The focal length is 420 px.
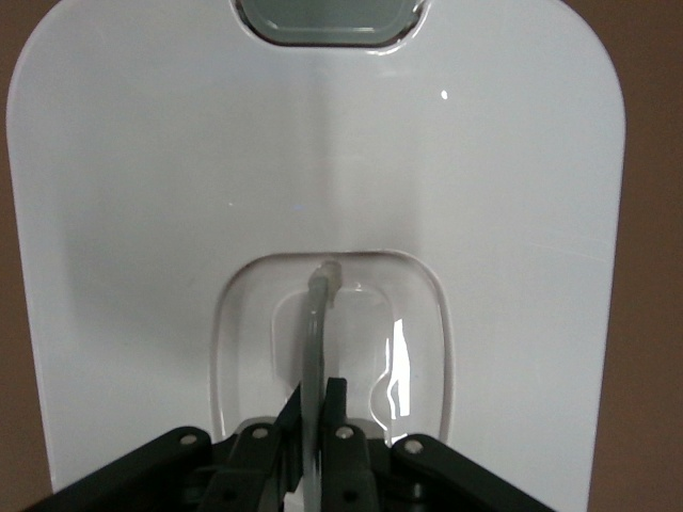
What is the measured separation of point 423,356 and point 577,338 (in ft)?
0.225

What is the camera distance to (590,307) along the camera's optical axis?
0.584ft

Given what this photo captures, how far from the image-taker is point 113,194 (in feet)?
0.539

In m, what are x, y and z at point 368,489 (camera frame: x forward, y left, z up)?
(0.088, -0.005, -0.049)

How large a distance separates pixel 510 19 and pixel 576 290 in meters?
0.113

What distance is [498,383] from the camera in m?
0.186

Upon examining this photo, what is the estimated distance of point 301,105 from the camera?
0.156 m

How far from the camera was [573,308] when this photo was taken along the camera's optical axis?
179mm

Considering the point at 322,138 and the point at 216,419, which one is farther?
the point at 216,419

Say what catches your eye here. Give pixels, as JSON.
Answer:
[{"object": "thin clear handle", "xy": [318, 315]}]

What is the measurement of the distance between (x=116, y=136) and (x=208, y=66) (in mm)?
45

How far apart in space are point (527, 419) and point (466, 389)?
0.034 meters

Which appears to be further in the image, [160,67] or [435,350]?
[435,350]

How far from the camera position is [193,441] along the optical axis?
0.111 m

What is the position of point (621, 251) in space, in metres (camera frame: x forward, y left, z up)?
(0.184, -0.124, 0.004)

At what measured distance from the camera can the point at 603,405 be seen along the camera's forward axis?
20.0cm

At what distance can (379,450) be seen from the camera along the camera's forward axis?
0.118 metres

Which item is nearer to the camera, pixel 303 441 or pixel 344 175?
pixel 303 441
